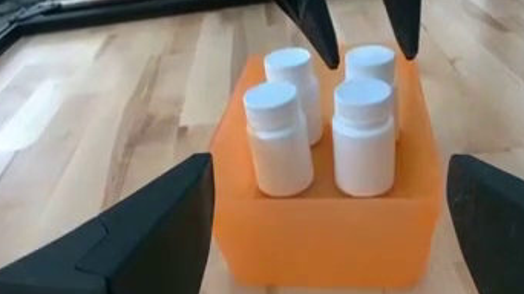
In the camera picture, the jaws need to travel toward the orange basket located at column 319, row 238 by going down.
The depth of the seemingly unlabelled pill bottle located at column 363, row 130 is 29.5cm.
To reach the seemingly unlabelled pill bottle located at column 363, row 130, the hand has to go right.
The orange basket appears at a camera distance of 25.2cm.
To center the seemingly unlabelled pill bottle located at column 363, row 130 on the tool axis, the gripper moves 3.4cm right and 6.9cm down.
